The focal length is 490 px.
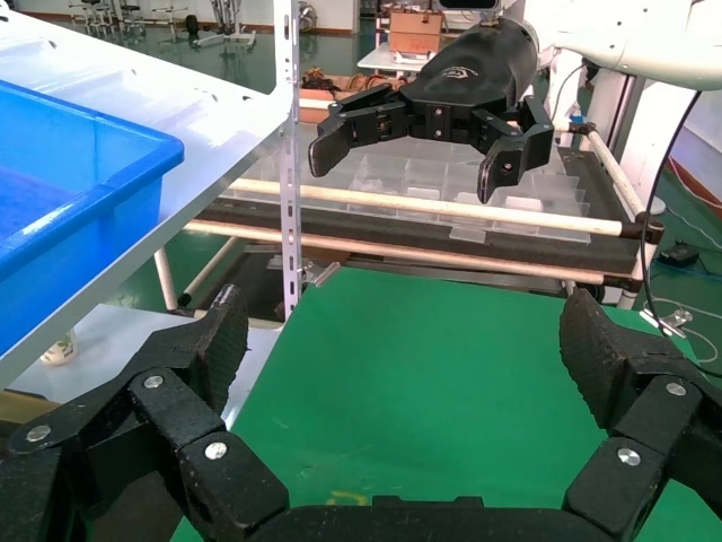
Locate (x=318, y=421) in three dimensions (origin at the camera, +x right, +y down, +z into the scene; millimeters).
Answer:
(-48, 173, 564)

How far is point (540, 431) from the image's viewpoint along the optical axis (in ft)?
1.820

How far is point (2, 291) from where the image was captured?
24.1 centimetres

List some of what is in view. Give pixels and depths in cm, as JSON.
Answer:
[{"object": "shelf leg", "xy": [289, 168], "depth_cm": 67.4}]

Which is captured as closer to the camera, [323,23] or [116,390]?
[116,390]

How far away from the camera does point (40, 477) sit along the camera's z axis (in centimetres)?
8.4

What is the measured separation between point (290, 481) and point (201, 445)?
453 mm

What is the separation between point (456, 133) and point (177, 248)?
1.969 m

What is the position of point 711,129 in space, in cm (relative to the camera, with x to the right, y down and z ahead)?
(221.0, -89.5, 299.4)

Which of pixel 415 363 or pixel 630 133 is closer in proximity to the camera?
pixel 415 363

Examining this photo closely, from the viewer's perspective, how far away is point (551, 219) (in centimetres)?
93.0

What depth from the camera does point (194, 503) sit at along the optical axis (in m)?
0.087

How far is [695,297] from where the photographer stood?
87.36 inches

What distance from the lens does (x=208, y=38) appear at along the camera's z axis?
5234mm

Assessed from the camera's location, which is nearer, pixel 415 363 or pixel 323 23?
pixel 415 363

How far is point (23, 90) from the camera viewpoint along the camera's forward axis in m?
0.382

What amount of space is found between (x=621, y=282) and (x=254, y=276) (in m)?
0.996

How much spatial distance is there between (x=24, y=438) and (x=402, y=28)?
382.9 cm
